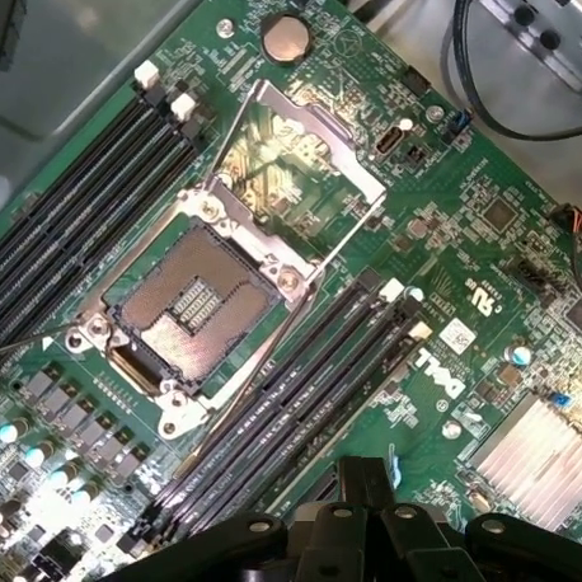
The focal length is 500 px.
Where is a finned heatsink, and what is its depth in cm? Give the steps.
Location: (544, 466)
Endpoints: (499, 427), (581, 500)
Apparent size = sqrt((581 - 499)^2 + (500 - 427)^2) = 110 px
Actual size ≈ 4.9 cm
Distance from the camera = focal length * actual size / apparent size = 500 * 4.9 / 110 = 22.3 cm
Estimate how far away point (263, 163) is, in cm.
22.3
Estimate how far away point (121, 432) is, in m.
0.22
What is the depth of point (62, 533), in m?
0.22
